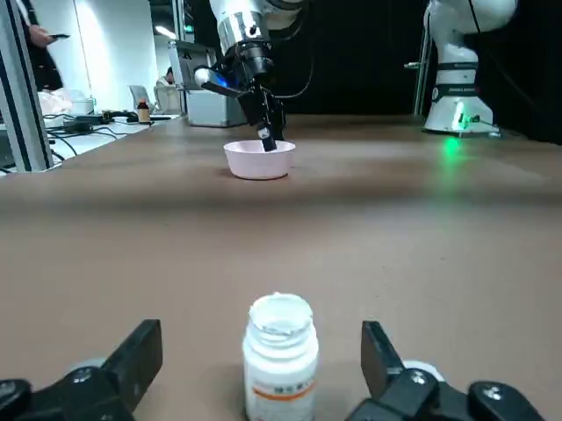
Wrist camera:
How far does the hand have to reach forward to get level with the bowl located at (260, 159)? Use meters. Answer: Approx. 0.382 meters
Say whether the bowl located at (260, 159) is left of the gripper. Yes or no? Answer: Yes
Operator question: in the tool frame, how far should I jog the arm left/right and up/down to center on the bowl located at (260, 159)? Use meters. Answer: Left by 0.032 meters; up by 0.089 meters
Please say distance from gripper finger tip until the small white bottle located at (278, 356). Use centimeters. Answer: Approx. 1.9 centimeters
